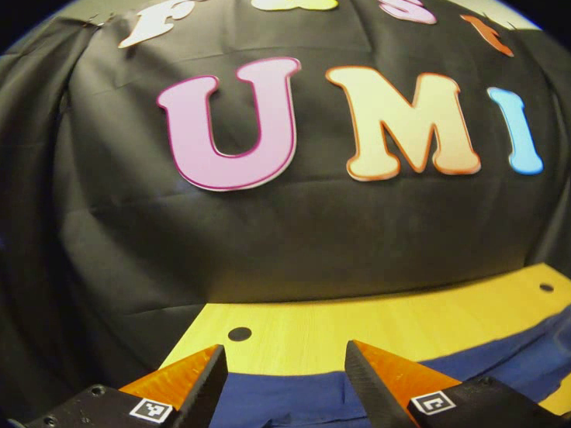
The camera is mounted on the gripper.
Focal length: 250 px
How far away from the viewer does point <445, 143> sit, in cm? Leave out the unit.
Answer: 44.5
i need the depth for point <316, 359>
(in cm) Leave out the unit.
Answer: 37.3
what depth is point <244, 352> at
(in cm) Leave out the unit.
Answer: 41.2
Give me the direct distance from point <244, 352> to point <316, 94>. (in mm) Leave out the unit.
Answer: 596
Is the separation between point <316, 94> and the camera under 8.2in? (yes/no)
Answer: no
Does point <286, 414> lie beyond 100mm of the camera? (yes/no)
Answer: yes
